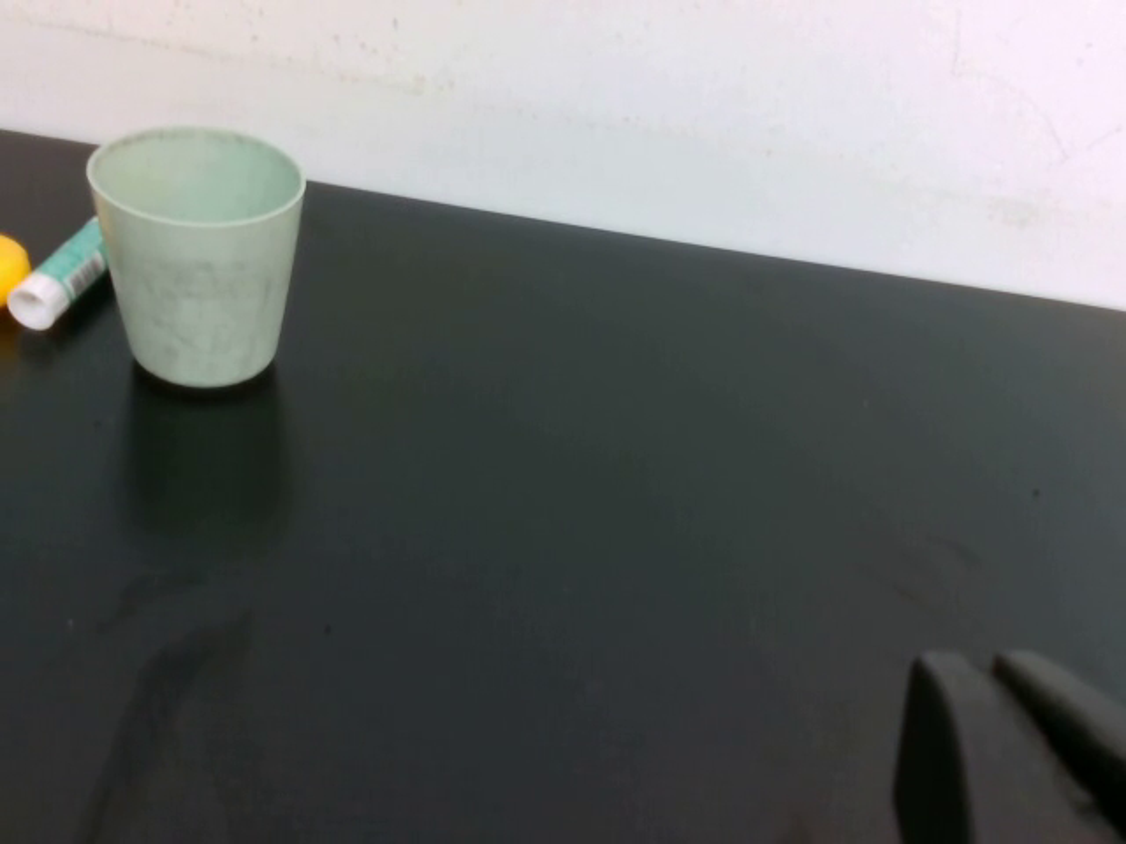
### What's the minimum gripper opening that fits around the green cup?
About 74 mm, judging by the image.

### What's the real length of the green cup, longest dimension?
It's 109 mm long.

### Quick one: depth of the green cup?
Close to 466 mm.

